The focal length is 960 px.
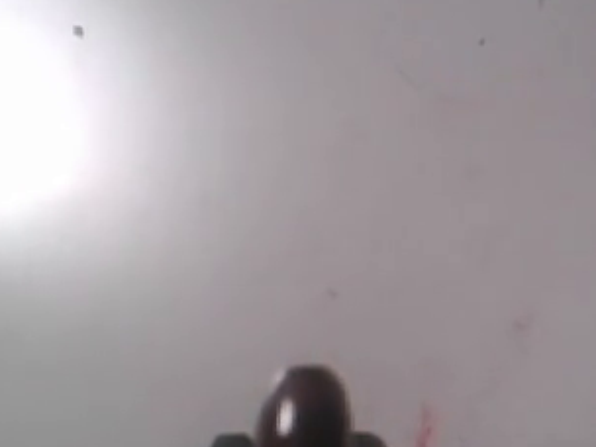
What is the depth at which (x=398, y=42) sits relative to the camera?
11.26 inches

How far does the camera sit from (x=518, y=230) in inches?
9.56

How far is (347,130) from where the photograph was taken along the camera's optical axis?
0.289 m

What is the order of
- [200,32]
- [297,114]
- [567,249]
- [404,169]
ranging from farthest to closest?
[200,32] > [297,114] > [404,169] > [567,249]

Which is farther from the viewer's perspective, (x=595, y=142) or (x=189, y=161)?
(x=189, y=161)

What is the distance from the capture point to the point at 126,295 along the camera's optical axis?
1.107 ft

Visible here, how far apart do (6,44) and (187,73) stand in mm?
134

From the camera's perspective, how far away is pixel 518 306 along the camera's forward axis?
0.237m

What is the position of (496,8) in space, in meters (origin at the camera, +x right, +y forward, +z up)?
(0.053, 0.266, 0.058)

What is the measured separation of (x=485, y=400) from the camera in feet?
0.772

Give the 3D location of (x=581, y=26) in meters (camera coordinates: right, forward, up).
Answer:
(0.071, 0.247, 0.049)

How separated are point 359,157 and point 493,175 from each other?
0.046m

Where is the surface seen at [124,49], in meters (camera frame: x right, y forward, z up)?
(-0.068, 0.379, 0.067)

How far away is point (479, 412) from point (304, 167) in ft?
0.322

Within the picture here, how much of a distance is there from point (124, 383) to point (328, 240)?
0.309 feet

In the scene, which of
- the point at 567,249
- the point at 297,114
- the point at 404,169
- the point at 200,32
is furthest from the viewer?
the point at 200,32

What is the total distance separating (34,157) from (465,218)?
8.42 inches

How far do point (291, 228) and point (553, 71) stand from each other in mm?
90

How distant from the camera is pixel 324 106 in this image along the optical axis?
29.9 cm

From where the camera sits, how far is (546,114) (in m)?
0.247

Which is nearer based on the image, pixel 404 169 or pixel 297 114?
pixel 404 169

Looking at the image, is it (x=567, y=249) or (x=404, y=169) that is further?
(x=404, y=169)

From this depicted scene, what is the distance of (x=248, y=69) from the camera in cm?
32.7
